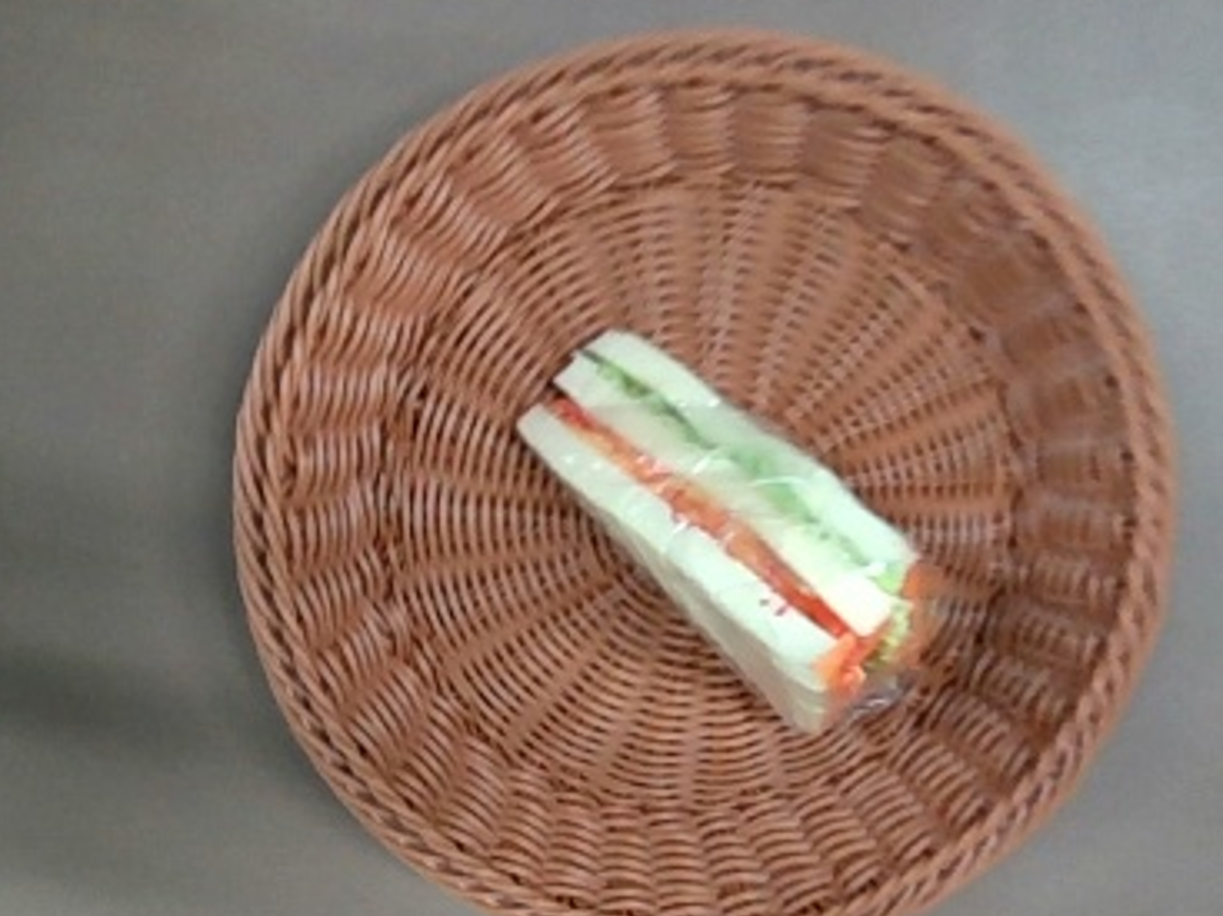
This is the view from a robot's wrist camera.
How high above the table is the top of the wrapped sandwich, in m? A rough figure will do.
It reaches 0.13 m.
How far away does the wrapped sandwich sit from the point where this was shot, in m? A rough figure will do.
0.34 m from the camera.
